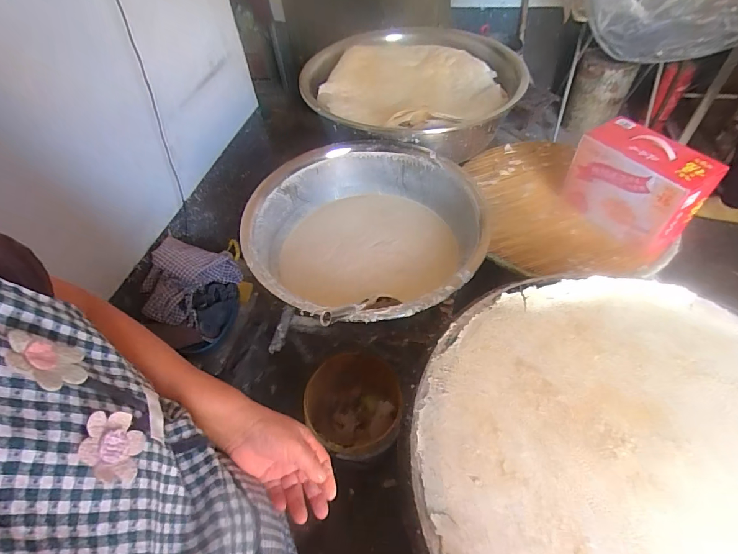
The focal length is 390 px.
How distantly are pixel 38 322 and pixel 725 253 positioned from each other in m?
2.349

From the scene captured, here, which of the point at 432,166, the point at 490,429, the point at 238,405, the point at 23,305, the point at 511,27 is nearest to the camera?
the point at 23,305

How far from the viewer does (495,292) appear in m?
0.696

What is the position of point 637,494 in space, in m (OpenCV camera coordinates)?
(0.327, 0.265, 0.475)

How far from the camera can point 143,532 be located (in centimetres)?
22.5

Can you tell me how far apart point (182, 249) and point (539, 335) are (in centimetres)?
95.2

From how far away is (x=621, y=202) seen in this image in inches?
37.51

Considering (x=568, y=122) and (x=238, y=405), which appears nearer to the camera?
(x=238, y=405)

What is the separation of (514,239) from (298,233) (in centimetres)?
57.2

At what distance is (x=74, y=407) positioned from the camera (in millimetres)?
221

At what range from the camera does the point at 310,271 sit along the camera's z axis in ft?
3.182

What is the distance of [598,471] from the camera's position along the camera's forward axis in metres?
0.494

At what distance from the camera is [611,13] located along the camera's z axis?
1455mm

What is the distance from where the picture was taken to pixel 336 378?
46.36 inches

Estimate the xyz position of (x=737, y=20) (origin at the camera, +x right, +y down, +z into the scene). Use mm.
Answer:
(1322, -923, 1399)

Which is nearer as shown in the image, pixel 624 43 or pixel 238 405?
pixel 238 405

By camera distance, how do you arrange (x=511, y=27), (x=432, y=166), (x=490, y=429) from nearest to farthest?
(x=490, y=429) < (x=432, y=166) < (x=511, y=27)

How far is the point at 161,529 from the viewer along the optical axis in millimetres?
246

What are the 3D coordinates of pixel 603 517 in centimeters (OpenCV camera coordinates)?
(28.0, 28.8, 46.6)

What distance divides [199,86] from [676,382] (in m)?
1.548

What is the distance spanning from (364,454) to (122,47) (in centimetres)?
114.9

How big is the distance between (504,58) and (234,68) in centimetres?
92.1

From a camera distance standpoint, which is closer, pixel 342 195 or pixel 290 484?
pixel 290 484
